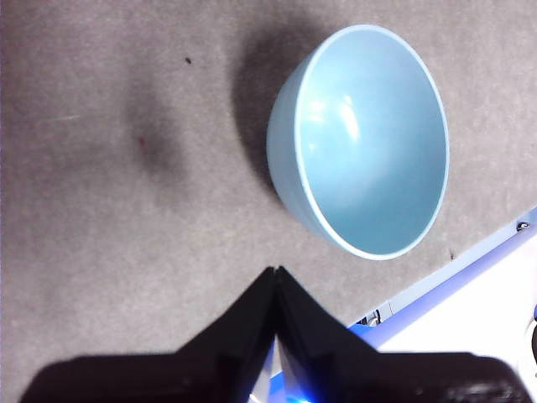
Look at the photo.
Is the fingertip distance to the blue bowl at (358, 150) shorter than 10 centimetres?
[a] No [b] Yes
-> [a] No
